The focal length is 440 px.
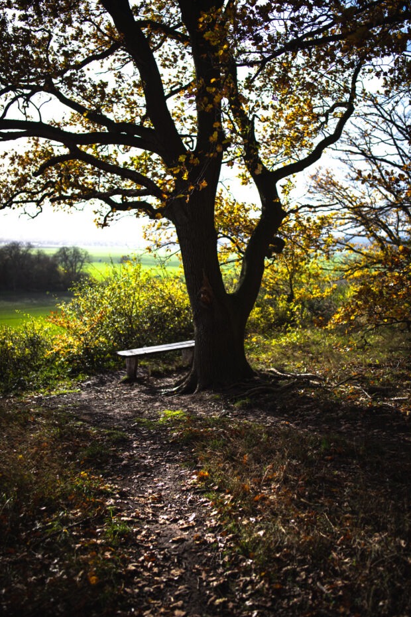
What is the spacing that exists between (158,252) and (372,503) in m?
10.3

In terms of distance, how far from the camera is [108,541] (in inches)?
135

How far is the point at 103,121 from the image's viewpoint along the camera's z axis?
796 cm

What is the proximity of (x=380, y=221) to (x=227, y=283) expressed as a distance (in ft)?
28.4

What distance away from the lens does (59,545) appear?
326 cm

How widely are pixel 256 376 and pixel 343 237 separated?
441 cm

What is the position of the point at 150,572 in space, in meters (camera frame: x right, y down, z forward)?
(-0.40, 1.92, 3.23)

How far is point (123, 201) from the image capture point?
889 cm

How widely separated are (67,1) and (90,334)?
7.87m

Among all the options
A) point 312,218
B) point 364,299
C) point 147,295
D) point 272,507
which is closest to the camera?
point 272,507

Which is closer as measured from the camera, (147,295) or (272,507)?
(272,507)

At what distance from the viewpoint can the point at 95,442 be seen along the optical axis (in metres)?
5.73

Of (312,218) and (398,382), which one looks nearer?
(398,382)

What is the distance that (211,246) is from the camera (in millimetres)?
8122

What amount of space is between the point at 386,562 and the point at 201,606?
50.6 inches

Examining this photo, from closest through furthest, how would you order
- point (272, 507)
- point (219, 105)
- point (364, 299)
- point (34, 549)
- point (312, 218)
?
1. point (34, 549)
2. point (272, 507)
3. point (219, 105)
4. point (364, 299)
5. point (312, 218)

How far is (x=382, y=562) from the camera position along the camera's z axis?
3.03 metres

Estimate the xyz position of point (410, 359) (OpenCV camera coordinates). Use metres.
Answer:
(4.36, 1.08, 9.35)

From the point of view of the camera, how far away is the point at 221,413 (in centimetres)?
693

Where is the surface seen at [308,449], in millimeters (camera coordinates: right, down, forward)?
(1147, 1565, 4900)

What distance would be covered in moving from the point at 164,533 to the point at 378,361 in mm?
6965

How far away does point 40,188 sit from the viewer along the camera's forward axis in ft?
29.7

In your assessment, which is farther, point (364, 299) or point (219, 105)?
point (364, 299)
